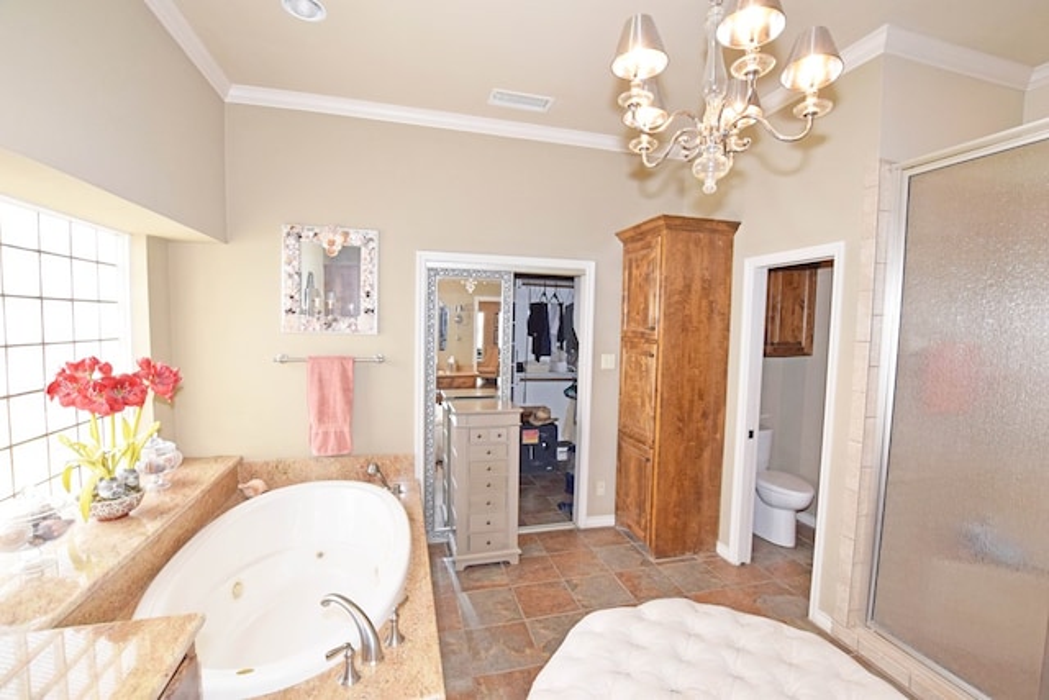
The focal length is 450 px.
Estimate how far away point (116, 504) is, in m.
1.894
